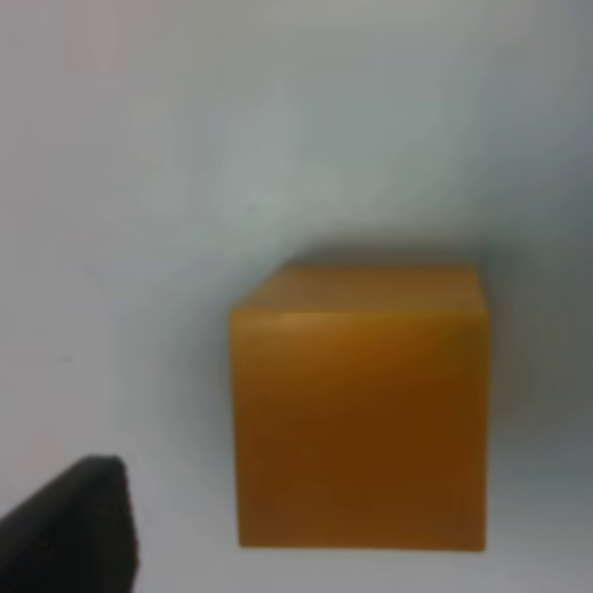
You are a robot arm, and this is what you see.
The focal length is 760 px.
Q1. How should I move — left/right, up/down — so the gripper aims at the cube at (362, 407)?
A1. left by 4mm, up by 12mm

